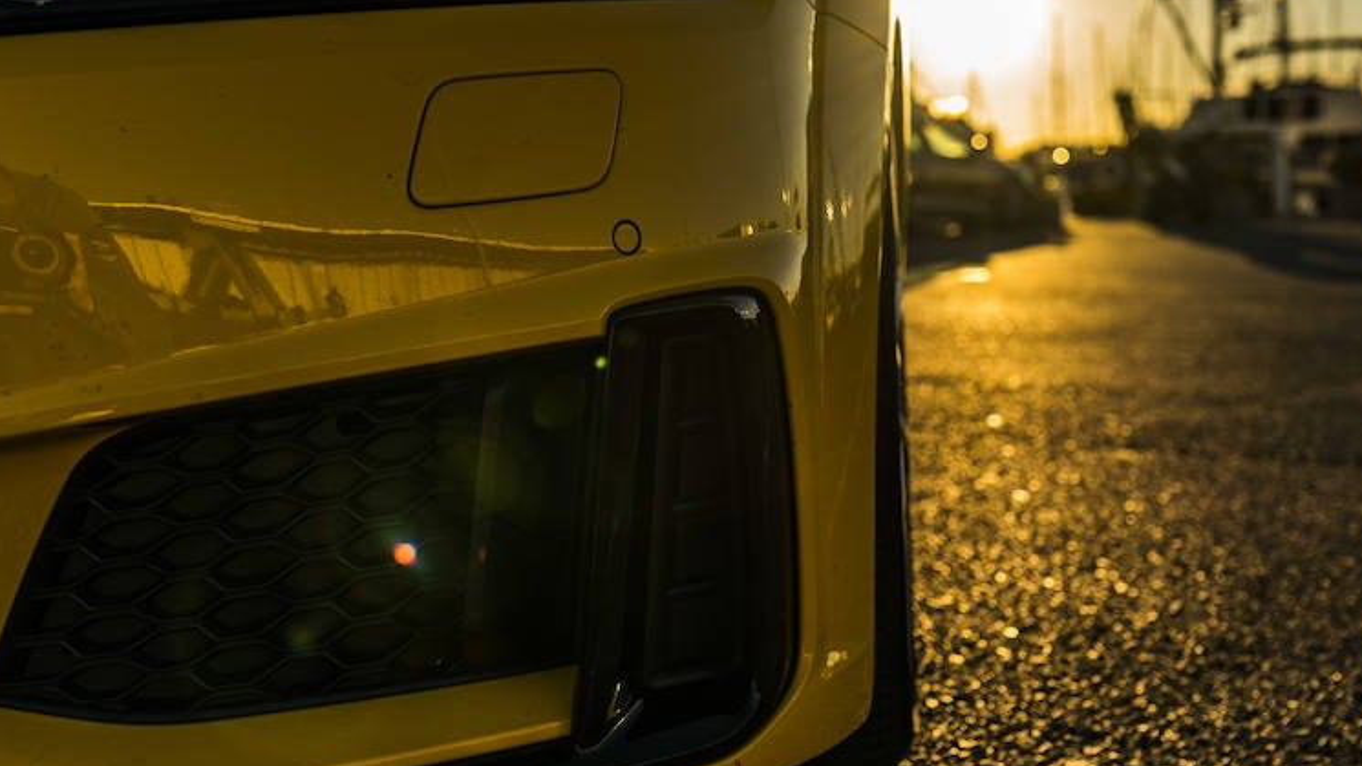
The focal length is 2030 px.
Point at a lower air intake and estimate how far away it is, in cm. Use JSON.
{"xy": [436, 536], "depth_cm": 126.1}
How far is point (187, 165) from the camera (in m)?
1.16
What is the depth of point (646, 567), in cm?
126.5
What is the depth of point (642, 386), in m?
1.25
